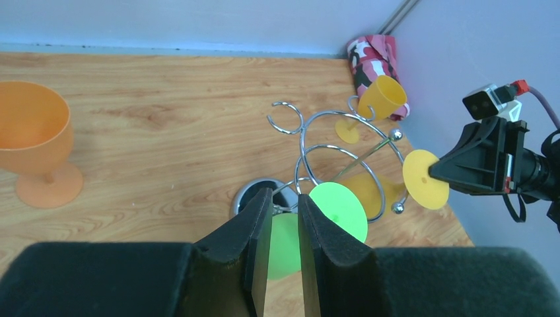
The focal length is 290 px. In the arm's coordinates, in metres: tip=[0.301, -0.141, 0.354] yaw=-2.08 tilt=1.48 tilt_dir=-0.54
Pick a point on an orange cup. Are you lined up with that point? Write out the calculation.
Orange cup: at (35, 125)
Going straight down, the gripper lands at: (187, 295)
Gap right in the picture ≈ -0.222 m
Gap up in the picture ≈ 0.145 m
Picture right, in the arm's axes = (cos(yaw), sin(yaw)) = (cos(-2.08), sin(-2.08)) = (-0.487, -0.873)
Picture up, in the arm's axes = (-sin(yaw), cos(yaw)) = (0.873, -0.487)
Move = gap right · picture right + gap up · picture up = -0.222 · (-0.487, -0.873) + 0.145 · (0.873, -0.487) = (0.235, 0.123) m
Goal = tip + move = (0.301, -0.141) + (0.235, 0.123) = (0.536, -0.018) m
Distance to move = √(0.235² + 0.123²) = 0.265 m
Lined up (within 0.02 m)? 0.265 ≥ 0.02, so no
